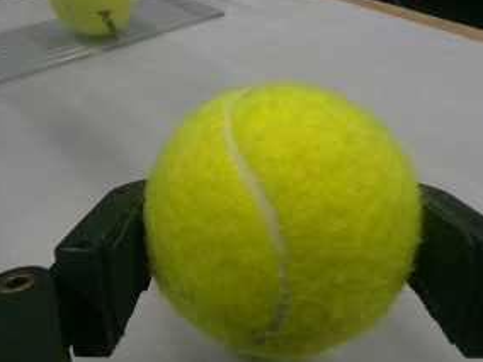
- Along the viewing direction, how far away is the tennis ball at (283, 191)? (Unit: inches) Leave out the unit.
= 2.7
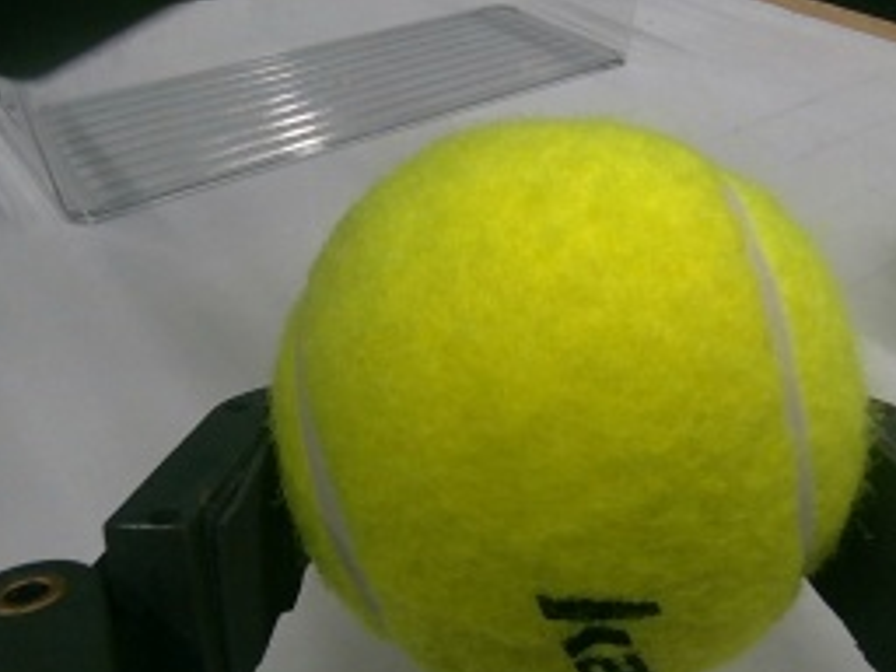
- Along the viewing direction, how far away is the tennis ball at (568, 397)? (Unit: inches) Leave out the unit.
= 2.0
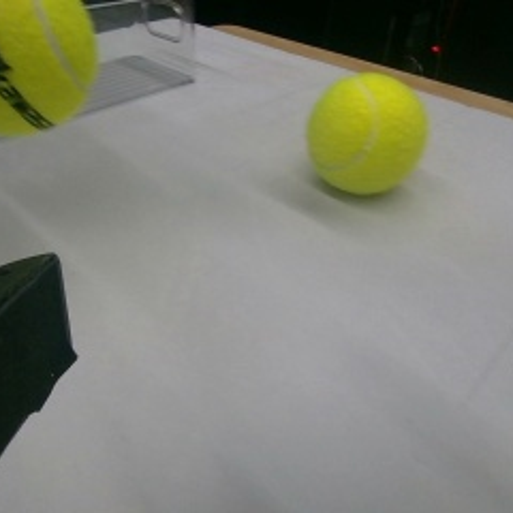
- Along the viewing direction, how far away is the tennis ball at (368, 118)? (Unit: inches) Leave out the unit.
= 9.1
